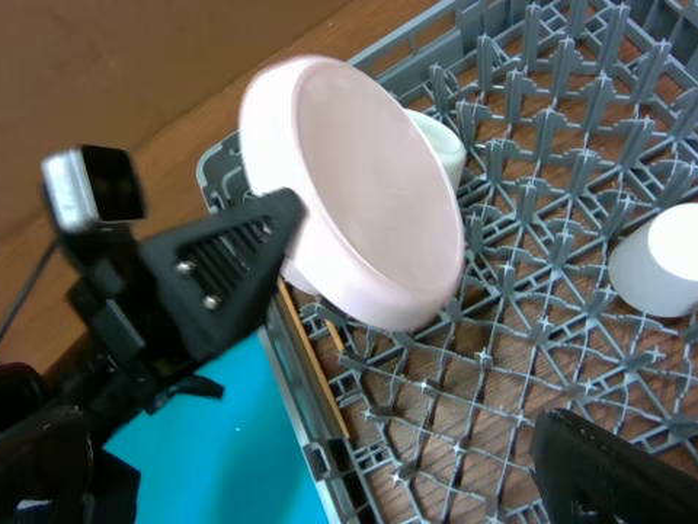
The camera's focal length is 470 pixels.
Q: quick one: wrist camera frame, up or down for the fingers to point at the white bowl at (336, 146)
[A] up
[B] down
A: [A] up
Q: How much more forward travel do the fingers need to be level with the white bowl at (336, 146)?
[A] 0.186m
[B] 0.337m
A: [A] 0.186m
Q: Tell me the sideways offset of the white bowl at (336, 146) relative to the end effector.
A: 0.012m right
Q: Is the white cup at (682, 255) on the left or right of the gripper as seen in the photo?
[A] left
[B] right
A: [B] right
Q: Ignoring left-right and up-down, how far ahead of the fingers along the gripper's axis is the white cup at (682, 255)?
[A] 0.775m
[B] 0.421m
[C] 0.229m
[D] 0.124m
A: [C] 0.229m
